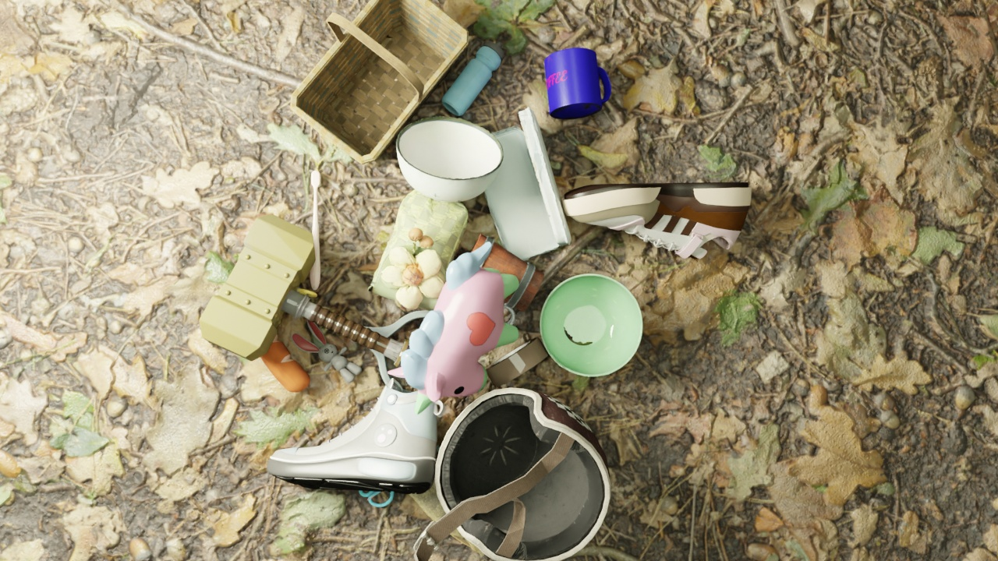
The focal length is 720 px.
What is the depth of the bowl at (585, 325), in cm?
106.7
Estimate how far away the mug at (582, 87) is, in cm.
109.8
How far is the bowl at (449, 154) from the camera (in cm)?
103.9
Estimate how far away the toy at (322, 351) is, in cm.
106.6
